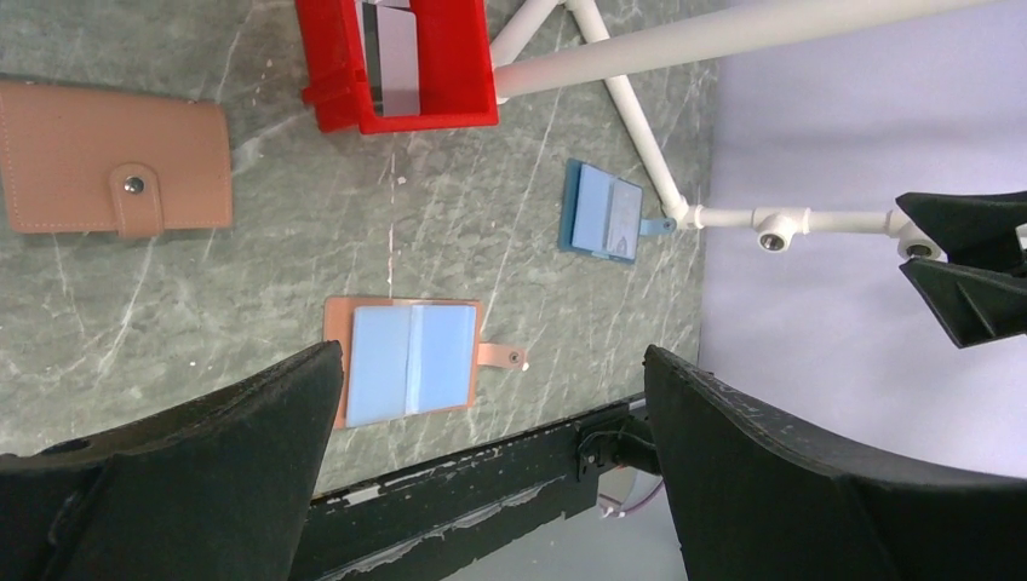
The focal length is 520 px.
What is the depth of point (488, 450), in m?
0.543
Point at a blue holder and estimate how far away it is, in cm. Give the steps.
Location: (604, 226)
Opposite edges: (609, 258), (624, 181)
Apparent size = sqrt((624 - 609)^2 + (258 - 181)^2) = 78 px
Real size: about 9.9 cm
Distance = focal length * real size / apparent size = 520 * 9.9 / 78 = 66.0 cm
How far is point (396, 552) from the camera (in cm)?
46.6
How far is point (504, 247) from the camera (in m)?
0.531
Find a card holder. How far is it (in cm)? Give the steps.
Location: (115, 157)
Opposite edges: (112, 231), (119, 92)
Apparent size = sqrt((119 - 112)^2 + (231 - 92)^2) = 139 px
Real size: about 7.7 cm
Distance = focal length * real size / apparent size = 520 * 7.7 / 139 = 28.8 cm
